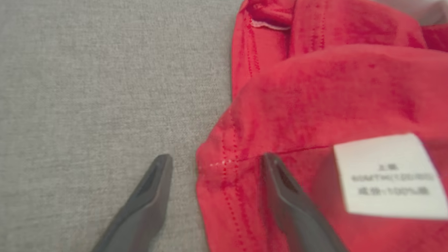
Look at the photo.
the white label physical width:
2.7cm
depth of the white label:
7.0cm
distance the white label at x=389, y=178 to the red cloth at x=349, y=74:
3.8cm
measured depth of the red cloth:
8.8cm
